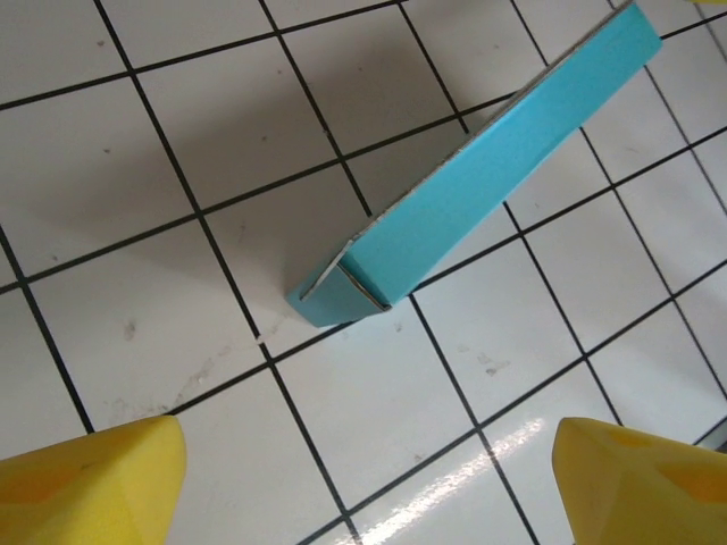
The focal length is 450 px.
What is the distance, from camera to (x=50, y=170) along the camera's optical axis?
0.842 feet

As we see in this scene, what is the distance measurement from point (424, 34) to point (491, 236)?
16.3cm

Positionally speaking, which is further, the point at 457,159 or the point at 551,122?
the point at 551,122

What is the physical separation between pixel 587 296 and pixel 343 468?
21.6 cm

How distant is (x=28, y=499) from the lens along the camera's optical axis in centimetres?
6.3

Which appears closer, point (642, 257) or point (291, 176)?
point (291, 176)

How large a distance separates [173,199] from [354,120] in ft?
0.433

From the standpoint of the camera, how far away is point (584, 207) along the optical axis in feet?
1.144

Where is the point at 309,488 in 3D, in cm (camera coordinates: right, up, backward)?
(-3.0, -12.5, -26.1)

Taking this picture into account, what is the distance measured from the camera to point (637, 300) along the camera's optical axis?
345 mm

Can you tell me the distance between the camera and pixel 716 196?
38.9cm

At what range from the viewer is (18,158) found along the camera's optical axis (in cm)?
25.4

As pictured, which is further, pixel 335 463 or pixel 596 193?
pixel 596 193

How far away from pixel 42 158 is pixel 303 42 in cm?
18.2

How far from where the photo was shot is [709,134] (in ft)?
1.312

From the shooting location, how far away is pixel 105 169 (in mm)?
264

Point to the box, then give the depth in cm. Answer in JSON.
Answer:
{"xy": [489, 183], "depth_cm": 17.0}

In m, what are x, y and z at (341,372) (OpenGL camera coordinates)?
(-0.012, -0.060, -0.278)
